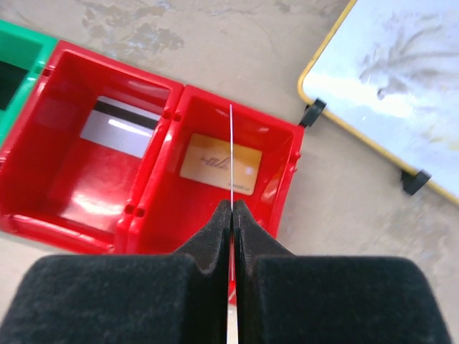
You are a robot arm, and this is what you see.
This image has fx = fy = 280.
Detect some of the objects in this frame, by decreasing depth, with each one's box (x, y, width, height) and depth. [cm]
black clip: [401, 170, 30, 26], 32.6 cm
yellow card: [180, 133, 82, 62], 32.3 cm
black clip: [300, 98, 26, 30], 31.3 cm
red plastic bin: [126, 86, 178, 168], 30.8 cm
red plastic bin: [0, 42, 183, 211], 30.5 cm
white board: [298, 0, 161, 201], 30.3 cm
green plastic bin: [0, 20, 57, 126], 28.1 cm

